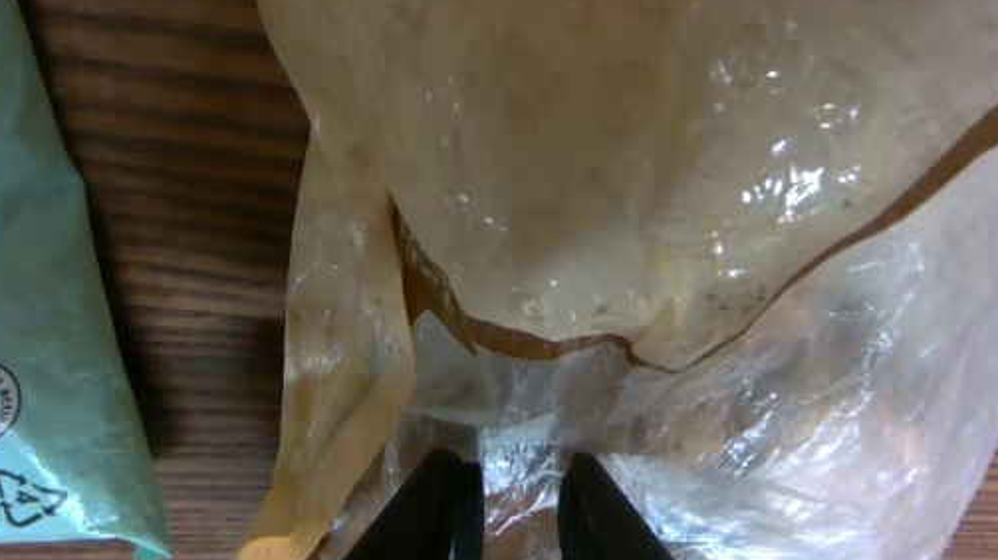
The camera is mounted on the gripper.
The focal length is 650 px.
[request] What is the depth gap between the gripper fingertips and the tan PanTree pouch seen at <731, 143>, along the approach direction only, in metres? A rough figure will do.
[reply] I'd say 0.02 metres.
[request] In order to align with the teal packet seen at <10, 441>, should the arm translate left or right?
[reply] Left, judging by the image.
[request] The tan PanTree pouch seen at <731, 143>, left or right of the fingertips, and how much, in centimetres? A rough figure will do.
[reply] Close to 3 centimetres to the right.
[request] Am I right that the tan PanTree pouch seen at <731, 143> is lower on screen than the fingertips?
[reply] No.
